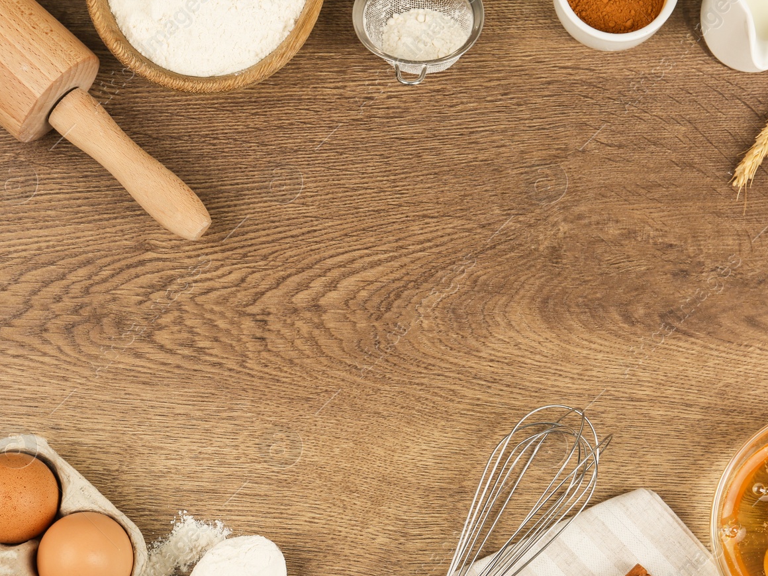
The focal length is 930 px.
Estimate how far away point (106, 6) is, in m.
0.443
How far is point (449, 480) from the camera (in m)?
0.467
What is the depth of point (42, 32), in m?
0.431
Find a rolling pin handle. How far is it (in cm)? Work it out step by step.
Position in the image: (130, 165)
Opposite edges: (59, 101), (204, 231)
Size in pixels = sqrt((204 - 59)^2 + (231 - 101)^2) = 195 px
Real size ≈ 9.3 cm
Depth = focal length * real size / size in pixels = 930 * 9.3 / 195 = 44.4 cm
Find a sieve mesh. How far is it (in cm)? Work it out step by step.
Position in the image: (411, 0)
Opposite edges: (365, 14), (471, 9)
Size in pixels = sqrt((471 - 365)^2 + (14 - 9)^2) = 106 px
Real size ≈ 5.4 cm
Depth = focal length * real size / size in pixels = 930 * 5.4 / 106 = 47.4 cm
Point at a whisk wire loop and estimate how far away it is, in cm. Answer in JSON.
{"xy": [531, 524], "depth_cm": 47.0}
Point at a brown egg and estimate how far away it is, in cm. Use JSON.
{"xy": [85, 559], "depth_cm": 40.7}
